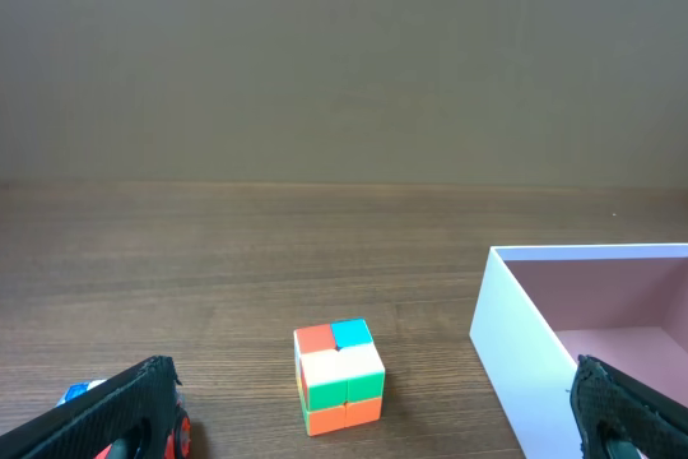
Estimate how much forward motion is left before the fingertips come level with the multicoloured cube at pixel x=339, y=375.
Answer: 4.6 in ahead.
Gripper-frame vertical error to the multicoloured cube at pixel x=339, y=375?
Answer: Shift 4.6 in down.
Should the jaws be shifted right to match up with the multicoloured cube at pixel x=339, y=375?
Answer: no
